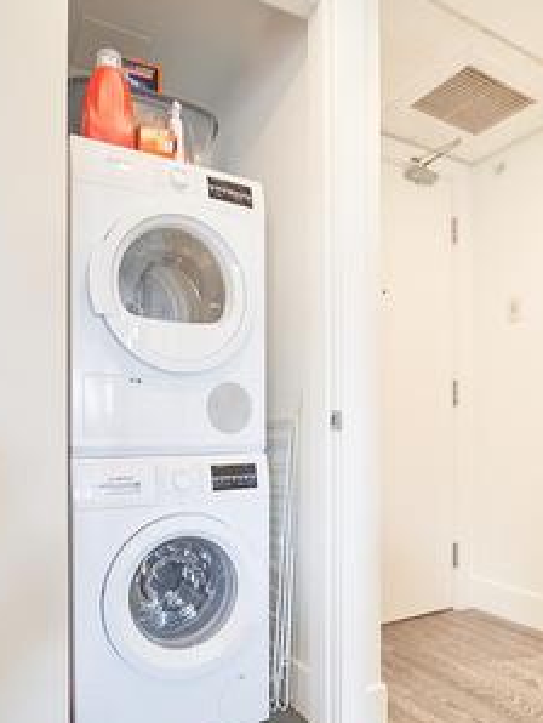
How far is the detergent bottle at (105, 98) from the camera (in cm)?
131.6
